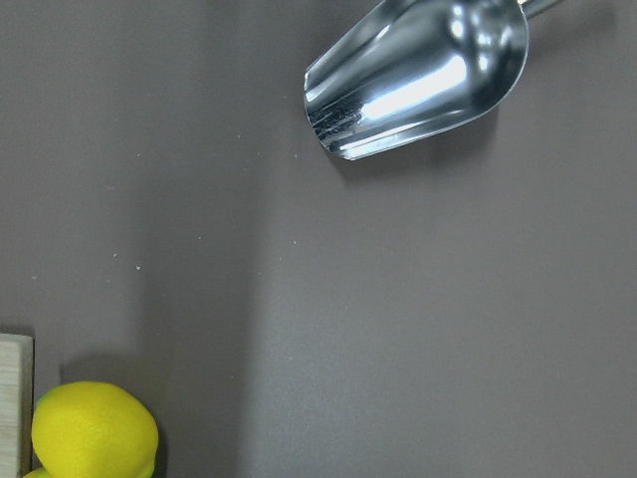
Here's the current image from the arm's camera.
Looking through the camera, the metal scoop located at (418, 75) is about 30cm away.
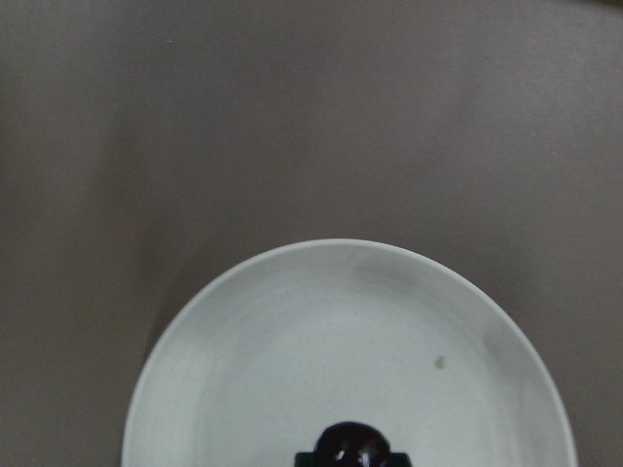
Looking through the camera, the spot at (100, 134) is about 27cm away.
